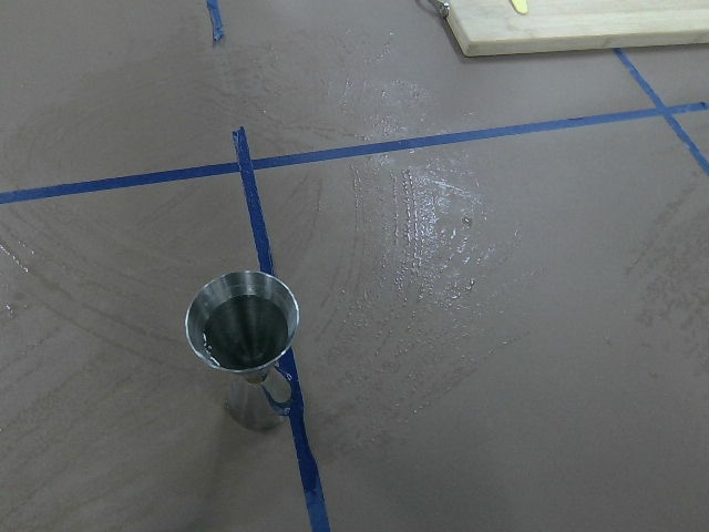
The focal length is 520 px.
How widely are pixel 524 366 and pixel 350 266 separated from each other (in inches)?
5.39

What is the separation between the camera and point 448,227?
39.7cm

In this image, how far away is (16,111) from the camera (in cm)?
41.2

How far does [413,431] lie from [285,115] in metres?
0.278

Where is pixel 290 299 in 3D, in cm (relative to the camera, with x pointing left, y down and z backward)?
(2.9, 1.4, -23.0)

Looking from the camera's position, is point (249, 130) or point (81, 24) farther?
point (81, 24)

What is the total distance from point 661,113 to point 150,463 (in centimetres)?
52.4

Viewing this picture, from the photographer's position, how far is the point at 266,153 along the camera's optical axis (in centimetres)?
41.6

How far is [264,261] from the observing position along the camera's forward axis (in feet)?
1.201

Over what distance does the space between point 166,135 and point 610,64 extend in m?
0.436

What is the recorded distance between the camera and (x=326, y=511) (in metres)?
0.289

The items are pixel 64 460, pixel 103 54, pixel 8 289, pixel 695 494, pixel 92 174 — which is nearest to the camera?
pixel 64 460

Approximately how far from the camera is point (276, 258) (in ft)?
1.207

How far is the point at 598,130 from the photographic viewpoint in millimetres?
470

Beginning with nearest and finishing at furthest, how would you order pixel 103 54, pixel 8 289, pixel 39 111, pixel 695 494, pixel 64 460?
pixel 64 460
pixel 695 494
pixel 8 289
pixel 39 111
pixel 103 54

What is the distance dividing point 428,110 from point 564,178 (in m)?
0.132

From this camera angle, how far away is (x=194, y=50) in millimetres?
469

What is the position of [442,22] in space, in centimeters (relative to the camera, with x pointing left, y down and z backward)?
(-8.9, -25.2, -52.6)

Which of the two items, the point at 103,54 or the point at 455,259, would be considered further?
the point at 103,54

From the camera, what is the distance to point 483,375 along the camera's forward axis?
0.339 m

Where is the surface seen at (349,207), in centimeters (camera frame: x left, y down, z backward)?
(0.4, -4.7, -39.8)

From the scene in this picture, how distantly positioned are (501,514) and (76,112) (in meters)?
0.429
